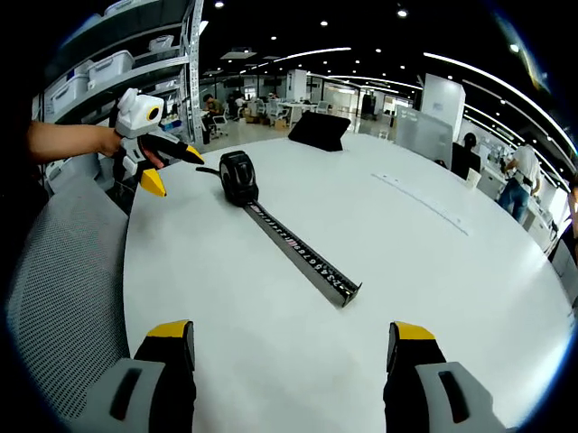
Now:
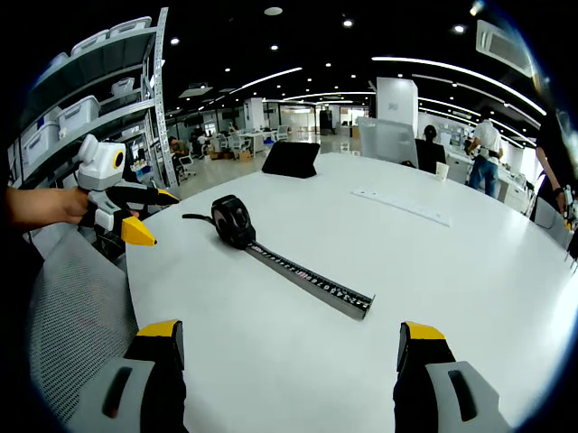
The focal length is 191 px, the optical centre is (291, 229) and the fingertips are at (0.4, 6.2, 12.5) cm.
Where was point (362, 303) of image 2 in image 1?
[345, 289]
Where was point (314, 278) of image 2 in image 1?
[303, 249]
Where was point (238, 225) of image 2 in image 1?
[241, 181]
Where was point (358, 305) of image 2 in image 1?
[341, 290]
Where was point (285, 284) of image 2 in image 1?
[274, 250]
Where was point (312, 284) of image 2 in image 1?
[299, 255]
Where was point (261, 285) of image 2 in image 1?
[251, 247]
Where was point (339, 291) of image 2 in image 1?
[324, 269]
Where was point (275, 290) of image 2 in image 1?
[264, 254]
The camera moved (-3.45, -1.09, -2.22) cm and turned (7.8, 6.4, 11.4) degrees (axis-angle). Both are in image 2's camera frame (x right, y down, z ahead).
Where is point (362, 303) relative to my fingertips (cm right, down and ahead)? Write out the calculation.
Same point in image 1: (345, 289)
Lens distortion: too large to triangulate
Depth ≈ 20.4 cm
Right of the camera ≈ 8.4 cm
Down from the camera ≈ 8.7 cm
Offset = (right, down, depth) − fingertips = (8.4, 8.7, 20.4) − (0.4, 6.2, 12.5) = (8.0, 2.5, 7.9) cm
Between the fingers? no
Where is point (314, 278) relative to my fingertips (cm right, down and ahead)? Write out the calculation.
Same point in image 1: (303, 249)
Lens distortion: small
Without the rotation = (303, 249) rotated by (-7.8, -6.4, -11.4) degrees = (288, 275)
Parallax in x = 288 − 314 = -26 px
Pixels from centre = 288 − 291 = -3 px
Depth = (focal length × move right − pixels from centre × move ahead) ÷ parallax = (191 × (-3.45) − (-3) × (-2.22)) ÷ (-26) = (-658.95 − 6.66) ÷ (-26) = -665.61 ÷ (-26) = 25.6 cm
Right of the camera ≈ 3.3 cm
Down from the camera ≈ 6.7 cm
Offset = (right, down, depth) − fingertips = (3.3, 6.7, 25.6) − (0.4, 6.2, 12.5) = (2.9, 0.5, 13.1) cm
Between the fingers? no
